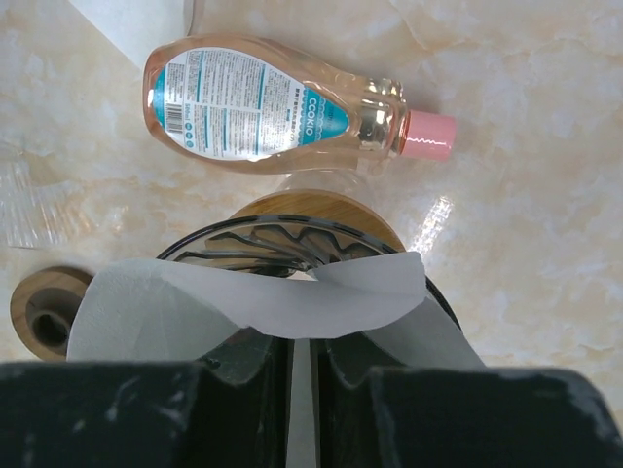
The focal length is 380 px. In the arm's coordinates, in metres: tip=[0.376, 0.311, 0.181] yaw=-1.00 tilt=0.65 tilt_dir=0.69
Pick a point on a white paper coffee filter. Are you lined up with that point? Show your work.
White paper coffee filter: at (292, 302)
Going straight down, the gripper lands at: (322, 216)
Error right in the picture ≈ 0.002 m
Error up in the picture ≈ 0.014 m (measured in the arm's xy plane; from this camera angle, the point appears below the landing spot)
Picture right, in the arm's axes = (cos(yaw), sin(yaw)) = (cos(-1.00), sin(-1.00)) = (0.540, -0.841)
Picture up, in the arm's axes = (-sin(yaw), cos(yaw)) = (0.841, 0.540)
Move = error right × picture right + error up × picture up = 0.002 × (0.540, -0.841) + 0.014 × (0.841, 0.540) = (0.013, 0.006) m
Target = tip + move = (0.376, 0.311) + (0.013, 0.006) = (0.389, 0.317) m
Length of the move = √(0.013² + 0.006²) = 0.014 m
Lined up (within 0.02 m)? 0.014 < 0.02, so yes
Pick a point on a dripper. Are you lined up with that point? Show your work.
Dripper: at (282, 239)
Going straight down, the gripper lands at: (322, 216)
Error right in the picture ≈ -0.001 m
Error up in the picture ≈ 0.029 m (measured in the arm's xy plane; from this camera angle, the point appears below the landing spot)
Picture right, in the arm's axes = (cos(yaw), sin(yaw)) = (cos(-1.00), sin(-1.00)) = (0.540, -0.841)
Picture up, in the arm's axes = (-sin(yaw), cos(yaw)) = (0.841, 0.540)
Move = error right × picture right + error up × picture up = -0.001 × (0.540, -0.841) + 0.029 × (0.841, 0.540) = (0.024, 0.017) m
Target = tip + move = (0.376, 0.311) + (0.024, 0.017) = (0.400, 0.328) m
Length of the move = √(0.024² + 0.017²) = 0.029 m
Lined up (within 0.02 m)? 0.029 ≥ 0.02, so no
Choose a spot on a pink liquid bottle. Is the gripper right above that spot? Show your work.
Pink liquid bottle: at (263, 102)
Going straight down, the gripper lands at: (322, 216)
Error right in the picture ≈ -0.036 m
Error up in the picture ≈ 0.081 m
Picture right, in the arm's axes = (cos(yaw), sin(yaw)) = (cos(-1.00), sin(-1.00)) = (0.540, -0.841)
Picture up, in the arm's axes = (-sin(yaw), cos(yaw)) = (0.841, 0.540)
Move = error right × picture right + error up × picture up = -0.036 × (0.540, -0.841) + 0.081 × (0.841, 0.540) = (0.049, 0.074) m
Target = tip + move = (0.376, 0.311) + (0.049, 0.074) = (0.425, 0.385) m
Length of the move = √(0.049² + 0.074²) = 0.089 m
Lined up (within 0.02 m)? 0.089 ≥ 0.02, so no
